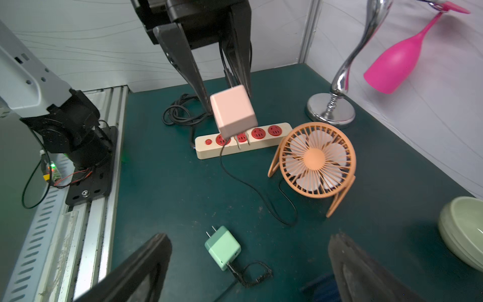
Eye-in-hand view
A grasp on the pink plug block requires a jaw opening of about 3.5cm.
Comparing how far the power strip and the pink plug block are from the camera, the farther is the power strip.
The orange desk fan has a depth from the camera of 32.6cm.
